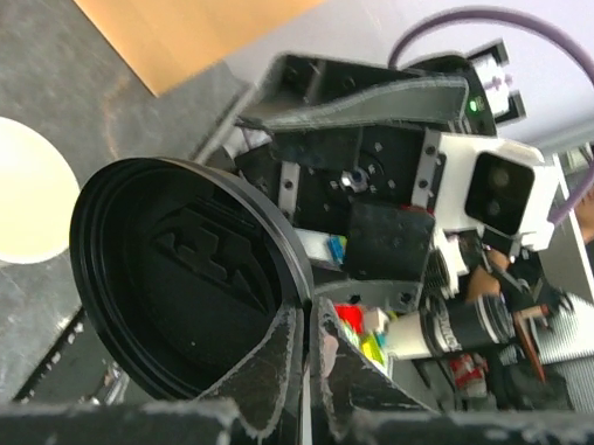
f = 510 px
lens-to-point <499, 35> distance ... 72.9 centimetres
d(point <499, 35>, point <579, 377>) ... 423.9 centimetres
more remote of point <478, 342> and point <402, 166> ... Point <478, 342>
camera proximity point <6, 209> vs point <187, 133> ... Point <6, 209>
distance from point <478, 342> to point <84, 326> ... 72.2 centimetres
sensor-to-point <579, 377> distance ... 408.2 centimetres
